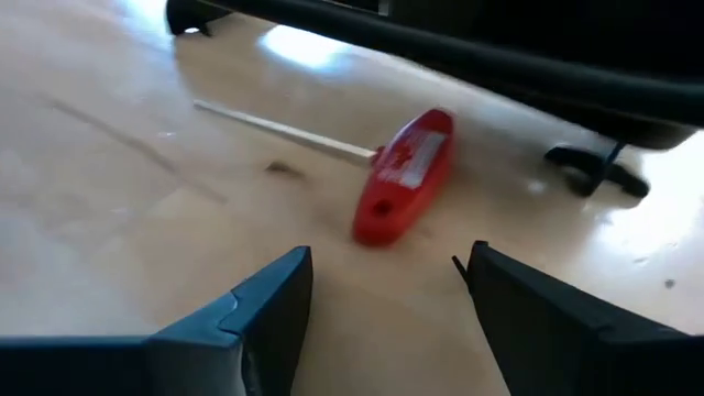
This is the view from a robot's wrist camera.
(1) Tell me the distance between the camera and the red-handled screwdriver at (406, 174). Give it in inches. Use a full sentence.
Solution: The z-distance from the camera to the red-handled screwdriver at (406, 174) is 5.2 inches.
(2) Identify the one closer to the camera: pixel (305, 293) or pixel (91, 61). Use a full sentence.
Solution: In the depth comparison of pixel (305, 293) and pixel (91, 61), the closer one is pixel (305, 293).
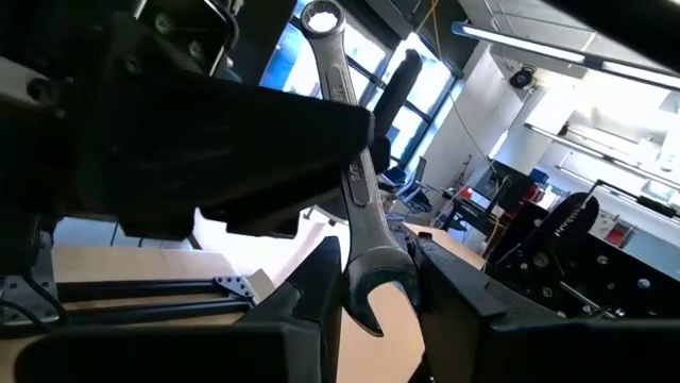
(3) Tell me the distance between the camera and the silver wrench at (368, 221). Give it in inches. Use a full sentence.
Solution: The z-distance from the camera to the silver wrench at (368, 221) is 3.7 inches.
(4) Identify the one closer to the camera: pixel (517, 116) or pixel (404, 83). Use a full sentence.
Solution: In the depth comparison of pixel (517, 116) and pixel (404, 83), the closer one is pixel (404, 83).
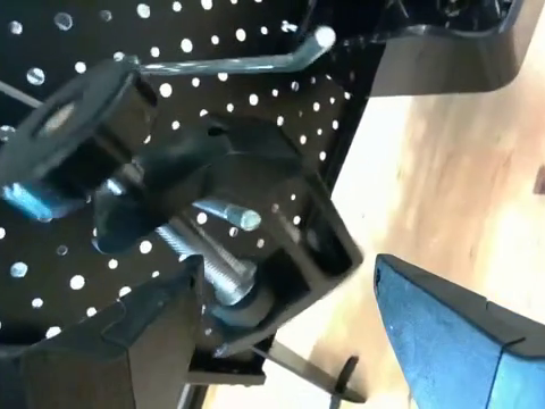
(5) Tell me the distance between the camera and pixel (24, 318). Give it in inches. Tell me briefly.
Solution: The z-distance from the camera to pixel (24, 318) is 6.0 inches.
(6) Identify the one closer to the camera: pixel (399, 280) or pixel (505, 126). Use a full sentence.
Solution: In the depth comparison of pixel (399, 280) and pixel (505, 126), the closer one is pixel (399, 280).
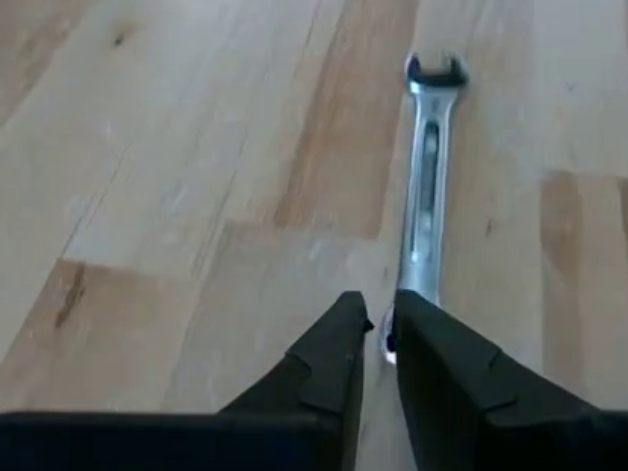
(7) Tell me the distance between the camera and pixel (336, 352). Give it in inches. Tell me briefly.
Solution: The z-distance from the camera to pixel (336, 352) is 2.9 inches.
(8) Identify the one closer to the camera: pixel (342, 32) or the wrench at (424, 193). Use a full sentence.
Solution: In the depth comparison of pixel (342, 32) and the wrench at (424, 193), the closer one is the wrench at (424, 193).
